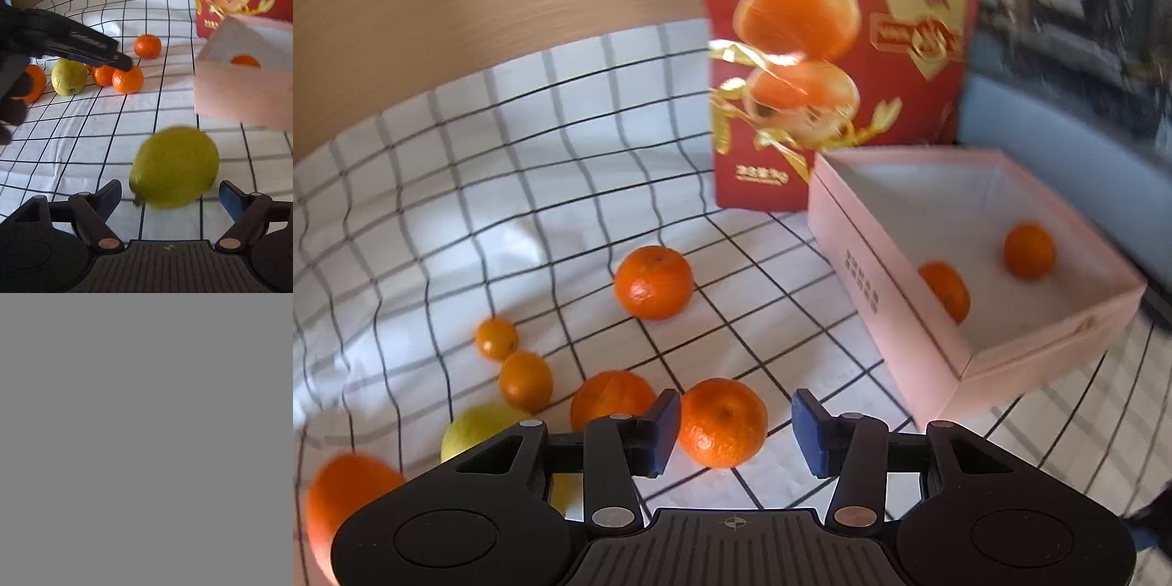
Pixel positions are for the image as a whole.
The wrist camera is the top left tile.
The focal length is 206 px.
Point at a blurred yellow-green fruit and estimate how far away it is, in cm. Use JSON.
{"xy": [175, 167], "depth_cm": 11.7}
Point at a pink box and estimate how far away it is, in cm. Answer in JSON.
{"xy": [277, 103], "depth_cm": 17.7}
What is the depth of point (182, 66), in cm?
31.9
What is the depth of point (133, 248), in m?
0.055
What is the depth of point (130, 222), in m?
0.157
